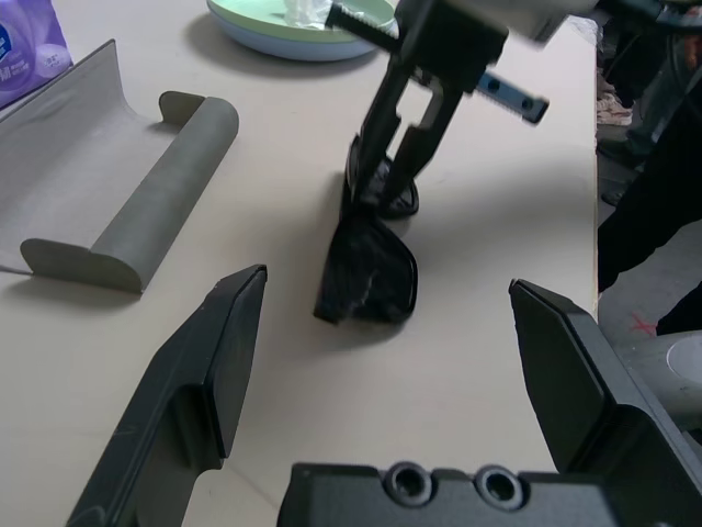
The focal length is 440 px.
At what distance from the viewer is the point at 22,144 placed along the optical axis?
22.3 cm

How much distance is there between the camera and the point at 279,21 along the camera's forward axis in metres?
0.457

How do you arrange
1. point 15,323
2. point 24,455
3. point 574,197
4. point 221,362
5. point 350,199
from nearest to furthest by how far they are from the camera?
point 221,362 → point 24,455 → point 15,323 → point 350,199 → point 574,197

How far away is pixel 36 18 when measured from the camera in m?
0.308

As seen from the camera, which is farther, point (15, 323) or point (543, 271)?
point (543, 271)

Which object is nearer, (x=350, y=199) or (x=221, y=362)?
(x=221, y=362)

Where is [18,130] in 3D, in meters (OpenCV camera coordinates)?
(-0.170, -0.070, 0.217)

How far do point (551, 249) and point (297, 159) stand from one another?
0.187 m

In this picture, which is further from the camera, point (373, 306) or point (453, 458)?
point (373, 306)

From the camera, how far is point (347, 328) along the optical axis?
226 mm

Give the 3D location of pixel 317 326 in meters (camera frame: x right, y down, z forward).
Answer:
(-0.018, 0.031, 0.225)

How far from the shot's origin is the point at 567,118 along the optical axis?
1.364ft

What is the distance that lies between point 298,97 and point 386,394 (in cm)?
27.5

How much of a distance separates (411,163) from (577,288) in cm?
13.0

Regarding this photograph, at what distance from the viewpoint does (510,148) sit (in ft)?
1.195

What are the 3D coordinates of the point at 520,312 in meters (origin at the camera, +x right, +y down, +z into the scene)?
(0.047, 0.012, 0.119)

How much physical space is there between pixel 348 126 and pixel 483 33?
0.172 meters

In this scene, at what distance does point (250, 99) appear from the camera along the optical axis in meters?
0.362

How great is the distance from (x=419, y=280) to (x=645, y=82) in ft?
6.139

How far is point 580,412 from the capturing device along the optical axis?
0.086 meters

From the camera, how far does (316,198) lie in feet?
0.950

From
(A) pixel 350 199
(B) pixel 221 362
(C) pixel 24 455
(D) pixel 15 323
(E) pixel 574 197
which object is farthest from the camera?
(E) pixel 574 197

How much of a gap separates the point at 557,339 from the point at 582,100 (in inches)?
17.49
